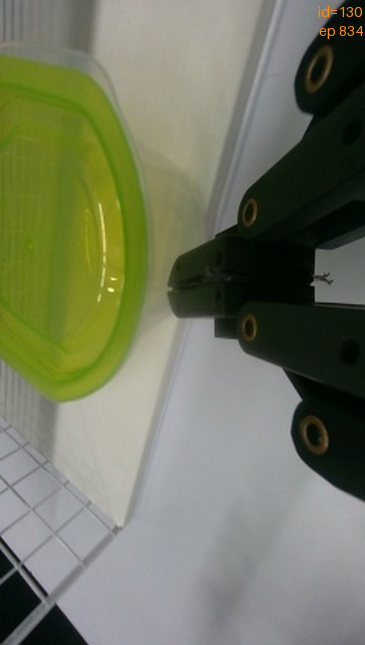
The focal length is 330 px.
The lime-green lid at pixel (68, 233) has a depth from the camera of 0.182 m.
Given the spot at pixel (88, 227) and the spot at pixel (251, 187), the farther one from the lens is the spot at pixel (88, 227).
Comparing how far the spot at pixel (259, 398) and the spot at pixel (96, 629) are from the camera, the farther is the spot at pixel (96, 629).
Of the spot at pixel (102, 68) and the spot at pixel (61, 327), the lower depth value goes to the spot at pixel (102, 68).
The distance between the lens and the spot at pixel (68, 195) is 0.175 m.
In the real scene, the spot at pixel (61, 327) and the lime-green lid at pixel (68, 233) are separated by 0.059 m, point to point.
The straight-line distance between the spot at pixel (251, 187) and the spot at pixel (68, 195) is 0.131 m.
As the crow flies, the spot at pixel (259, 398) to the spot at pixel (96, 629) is 0.320 m.
